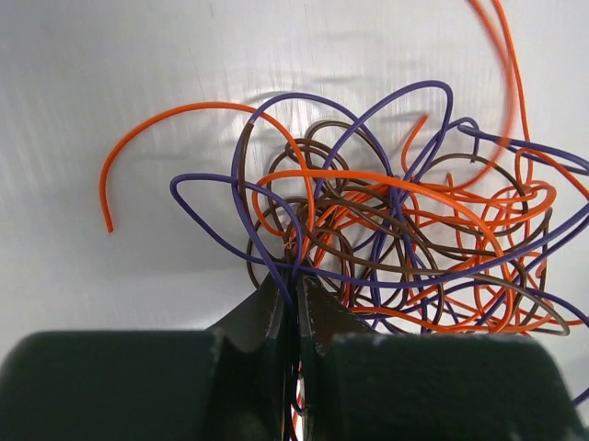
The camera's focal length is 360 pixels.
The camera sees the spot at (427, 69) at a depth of 0.148 m.
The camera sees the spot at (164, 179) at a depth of 0.131 m.
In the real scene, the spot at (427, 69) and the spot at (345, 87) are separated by 0.038 m, point to point.
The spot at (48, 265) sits 0.126 m from the camera.
